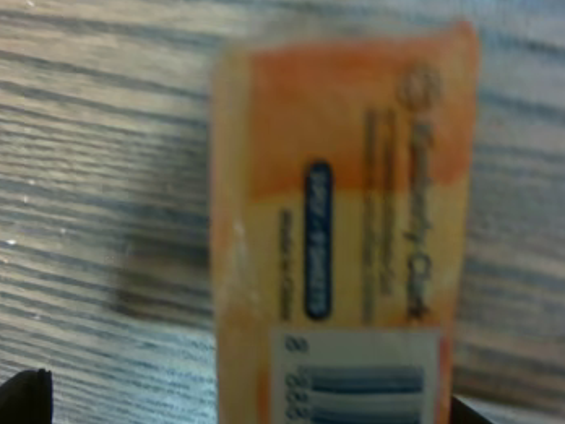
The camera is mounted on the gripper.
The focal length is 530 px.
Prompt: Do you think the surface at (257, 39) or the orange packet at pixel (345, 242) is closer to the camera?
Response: the orange packet at pixel (345, 242)

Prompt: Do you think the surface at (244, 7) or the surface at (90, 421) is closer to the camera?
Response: the surface at (244, 7)

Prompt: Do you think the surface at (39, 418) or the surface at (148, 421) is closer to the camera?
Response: the surface at (39, 418)

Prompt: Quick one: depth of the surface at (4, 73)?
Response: 103 mm

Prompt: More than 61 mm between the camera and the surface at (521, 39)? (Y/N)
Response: Y

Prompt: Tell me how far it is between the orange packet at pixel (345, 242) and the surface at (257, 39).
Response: 60 mm

